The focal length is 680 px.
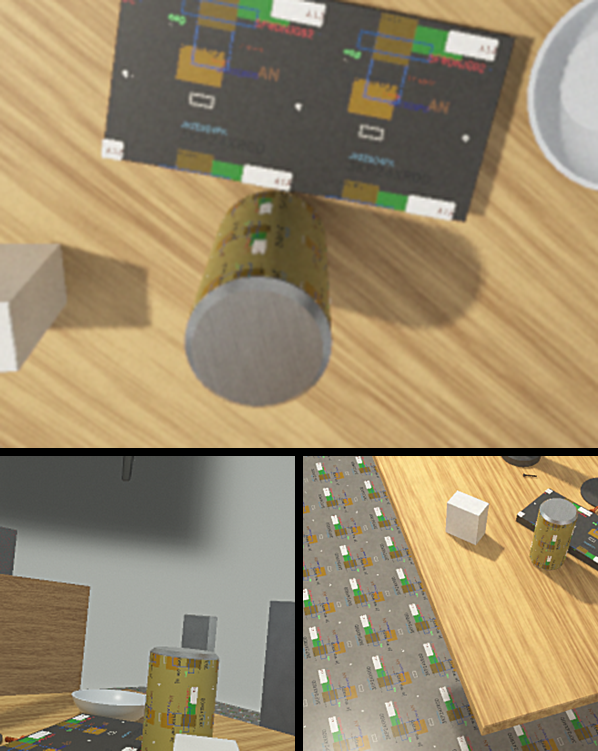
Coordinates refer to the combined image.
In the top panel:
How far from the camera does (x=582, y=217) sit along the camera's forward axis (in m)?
0.42

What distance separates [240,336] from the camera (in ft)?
1.02

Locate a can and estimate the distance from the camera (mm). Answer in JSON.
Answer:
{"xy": [263, 305], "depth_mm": 304}

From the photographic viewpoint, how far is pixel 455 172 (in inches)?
15.20

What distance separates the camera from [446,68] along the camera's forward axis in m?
0.36

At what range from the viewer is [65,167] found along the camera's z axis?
16.14 inches

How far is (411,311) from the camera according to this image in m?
0.44

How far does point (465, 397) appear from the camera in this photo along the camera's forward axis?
0.47 m

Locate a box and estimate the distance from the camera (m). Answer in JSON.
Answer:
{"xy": [301, 90], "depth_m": 0.370}
